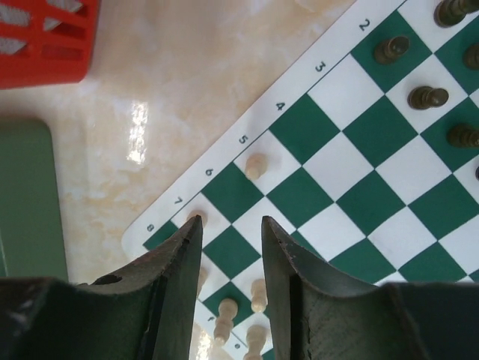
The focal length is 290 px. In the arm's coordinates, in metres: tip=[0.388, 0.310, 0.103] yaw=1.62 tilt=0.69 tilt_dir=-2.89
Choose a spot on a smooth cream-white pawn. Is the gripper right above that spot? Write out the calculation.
Smooth cream-white pawn: pixel (257, 163)
Where the gripper would land: (250, 187)
Gap right in the image ≈ 0.005 m
Gap up in the image ≈ 0.021 m
Image right, in the arm's axes = (cos(yaw), sin(yaw)) = (cos(1.62), sin(1.62)) = (-0.049, 0.999)
Image up, in the arm's axes = (-sin(yaw), cos(yaw)) = (-0.999, -0.049)
Move = gap right * image right + gap up * image up = 0.005 * (-0.049, 0.999) + 0.021 * (-0.999, -0.049) = (-0.021, 0.004) m
Goal = tip + move = (0.388, 0.310) + (-0.021, 0.004) = (0.367, 0.314) m
Length of the move = sqrt((-0.021)^2 + 0.004^2) = 0.021 m
Lined up (within 0.02 m)? 0.021 >= 0.02, so no
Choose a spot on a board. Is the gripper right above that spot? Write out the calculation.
Board: pixel (364, 180)
Where the gripper would land: (250, 187)
Gap right in the image ≈ 0.084 m
Gap up in the image ≈ 0.009 m
Image right, in the arm's axes = (cos(yaw), sin(yaw)) = (cos(1.62), sin(1.62)) = (-0.049, 0.999)
Image up, in the arm's axes = (-sin(yaw), cos(yaw)) = (-0.999, -0.049)
Move = gap right * image right + gap up * image up = 0.084 * (-0.049, 0.999) + 0.009 * (-0.999, -0.049) = (-0.013, 0.083) m
Goal = tip + move = (0.388, 0.310) + (-0.013, 0.083) = (0.375, 0.393) m
Length of the move = sqrt((-0.013)^2 + 0.083^2) = 0.084 m
Lined up (within 0.02 m)? 0.084 >= 0.02, so no
